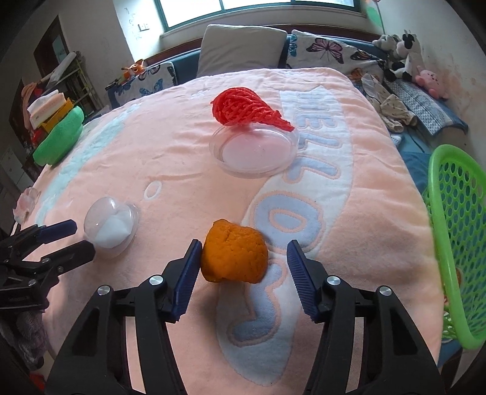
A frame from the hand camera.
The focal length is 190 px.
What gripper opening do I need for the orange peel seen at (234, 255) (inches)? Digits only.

1.7

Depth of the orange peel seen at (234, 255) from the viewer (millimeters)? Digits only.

108

